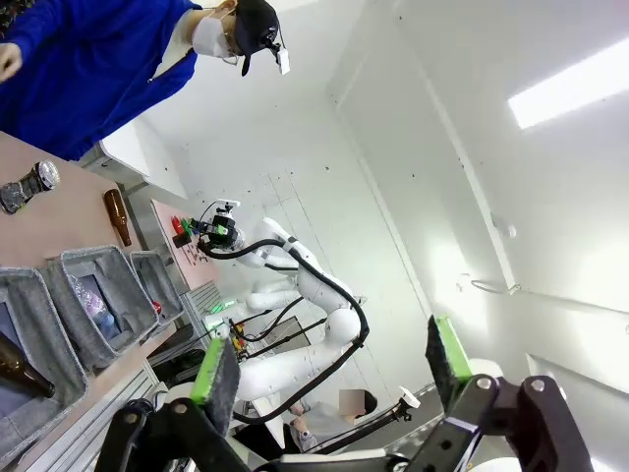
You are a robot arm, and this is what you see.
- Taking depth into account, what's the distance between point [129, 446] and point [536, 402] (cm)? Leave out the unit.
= 11
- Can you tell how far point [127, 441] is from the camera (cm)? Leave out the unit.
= 8
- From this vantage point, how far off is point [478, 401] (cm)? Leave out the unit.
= 8
